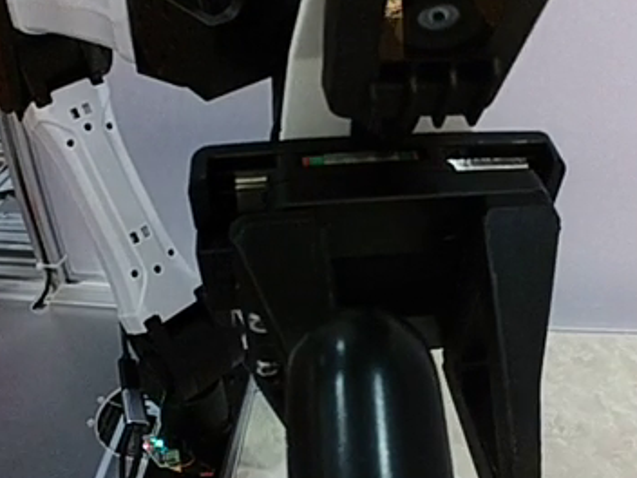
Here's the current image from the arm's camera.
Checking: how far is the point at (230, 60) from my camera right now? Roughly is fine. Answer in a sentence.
The point at (230, 60) sits about 9 inches away.

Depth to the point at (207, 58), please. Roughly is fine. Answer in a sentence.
It's roughly 9 inches from the lens.

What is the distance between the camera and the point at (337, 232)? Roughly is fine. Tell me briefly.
Maybe 6 inches.

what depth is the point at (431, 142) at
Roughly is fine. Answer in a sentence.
It's roughly 6 inches from the lens.

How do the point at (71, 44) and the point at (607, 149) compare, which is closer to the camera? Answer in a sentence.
The point at (71, 44) is closest.

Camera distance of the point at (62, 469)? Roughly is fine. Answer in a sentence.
I'd say 20 inches.

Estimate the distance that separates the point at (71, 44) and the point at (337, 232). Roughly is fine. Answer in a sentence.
My estimate is 15 inches.

